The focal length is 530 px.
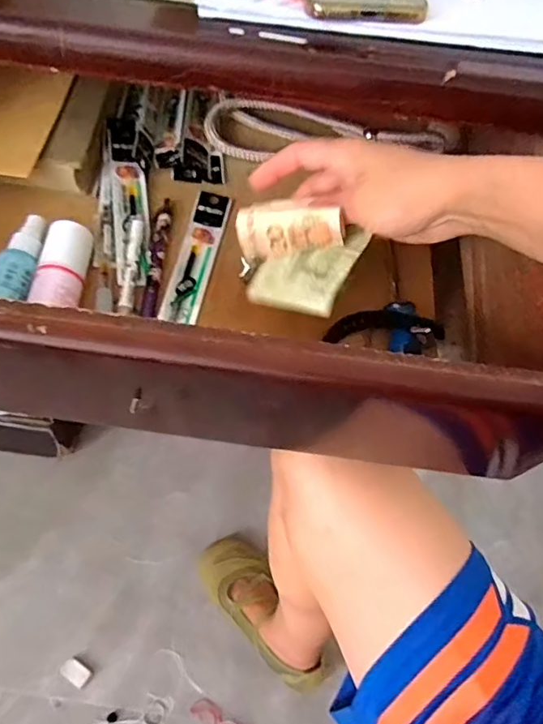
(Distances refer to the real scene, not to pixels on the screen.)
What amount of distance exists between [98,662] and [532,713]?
57.2 cm

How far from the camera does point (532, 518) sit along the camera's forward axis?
0.90m

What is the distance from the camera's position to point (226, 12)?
1.130ft

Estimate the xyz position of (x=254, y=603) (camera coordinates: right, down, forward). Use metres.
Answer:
(-0.024, 0.336, 0.726)

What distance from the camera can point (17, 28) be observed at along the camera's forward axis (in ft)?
1.09

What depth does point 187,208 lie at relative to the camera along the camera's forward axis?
46.4 cm

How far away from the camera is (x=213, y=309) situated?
0.43 m

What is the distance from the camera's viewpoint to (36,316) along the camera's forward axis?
0.914 feet

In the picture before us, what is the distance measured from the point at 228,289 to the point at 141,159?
14.6cm

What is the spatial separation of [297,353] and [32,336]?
13.7 cm

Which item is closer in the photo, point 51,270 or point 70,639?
point 51,270

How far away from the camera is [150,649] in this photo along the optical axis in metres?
0.74

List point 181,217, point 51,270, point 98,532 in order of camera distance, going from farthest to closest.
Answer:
point 98,532, point 181,217, point 51,270

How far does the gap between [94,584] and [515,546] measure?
0.69 m

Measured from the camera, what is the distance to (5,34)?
1.092 feet

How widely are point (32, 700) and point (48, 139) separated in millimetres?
689

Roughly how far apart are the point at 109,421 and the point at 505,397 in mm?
706

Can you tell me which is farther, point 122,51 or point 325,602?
point 325,602

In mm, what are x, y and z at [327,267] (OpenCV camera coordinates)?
(37, -63, 358)

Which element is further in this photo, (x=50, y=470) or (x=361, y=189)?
(x=50, y=470)

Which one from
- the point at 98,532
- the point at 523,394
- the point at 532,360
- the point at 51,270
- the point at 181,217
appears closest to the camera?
the point at 523,394

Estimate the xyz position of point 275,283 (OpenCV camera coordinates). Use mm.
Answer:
(3, -53, 366)

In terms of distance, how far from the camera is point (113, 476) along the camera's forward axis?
87.6 centimetres
